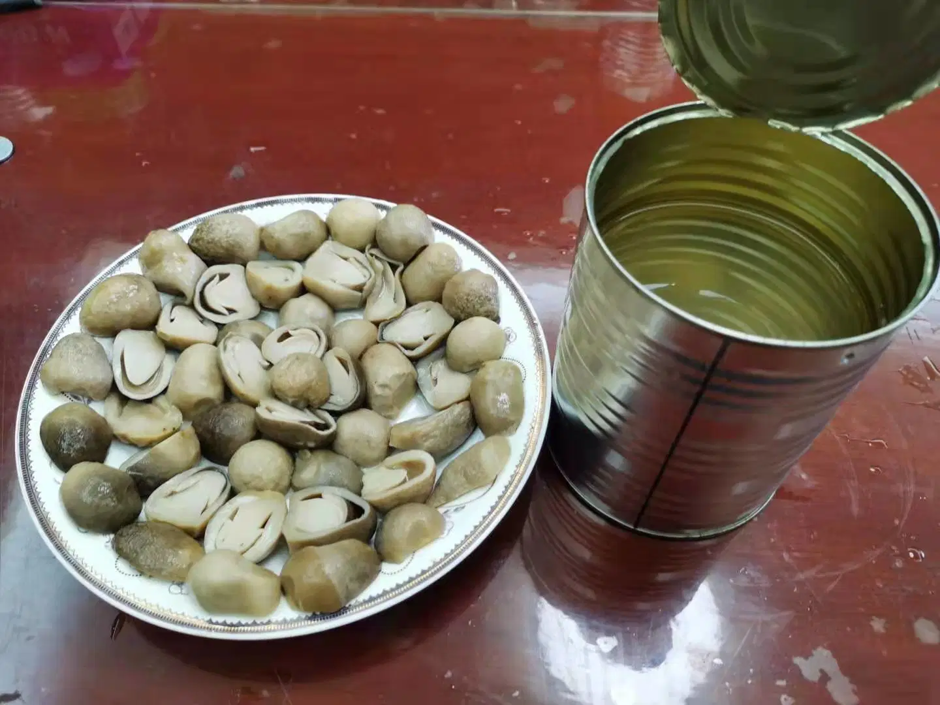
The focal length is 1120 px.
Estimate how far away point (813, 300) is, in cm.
59.5
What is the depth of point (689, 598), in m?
0.58
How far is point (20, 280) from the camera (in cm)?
72.5
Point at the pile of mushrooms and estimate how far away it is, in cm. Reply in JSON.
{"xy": [284, 401], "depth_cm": 58.6}
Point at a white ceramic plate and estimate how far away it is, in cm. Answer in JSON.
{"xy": [286, 619], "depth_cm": 52.1}
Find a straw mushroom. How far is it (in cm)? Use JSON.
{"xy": [329, 576], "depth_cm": 51.4}
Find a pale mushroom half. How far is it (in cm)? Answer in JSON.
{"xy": [327, 517], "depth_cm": 54.2}
